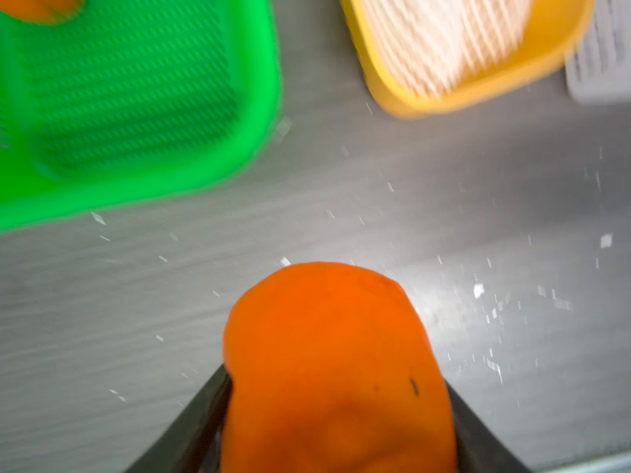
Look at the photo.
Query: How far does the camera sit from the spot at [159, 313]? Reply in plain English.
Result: From where the picture was taken, the spot at [159, 313] is about 0.257m away.
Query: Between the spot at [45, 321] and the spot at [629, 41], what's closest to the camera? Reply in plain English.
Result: Weighing the spot at [45, 321] against the spot at [629, 41] for camera distance, the nearer is the spot at [629, 41].
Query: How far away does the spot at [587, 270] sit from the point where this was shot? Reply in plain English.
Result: The spot at [587, 270] appears at a camera distance of 0.261m.
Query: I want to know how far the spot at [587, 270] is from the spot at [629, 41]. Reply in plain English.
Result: Taking depth into account, the spot at [587, 270] and the spot at [629, 41] are 0.191m apart.
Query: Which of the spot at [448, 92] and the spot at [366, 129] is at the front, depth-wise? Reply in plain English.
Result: Of the spot at [448, 92] and the spot at [366, 129], the one in front from the camera's view is the spot at [448, 92].
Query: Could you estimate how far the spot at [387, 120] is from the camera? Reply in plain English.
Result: From the viewpoint of this photo, the spot at [387, 120] is 0.243m away.
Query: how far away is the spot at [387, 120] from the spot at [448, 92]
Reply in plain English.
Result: The distance from the spot at [448, 92] to the spot at [387, 120] is 0.062m.
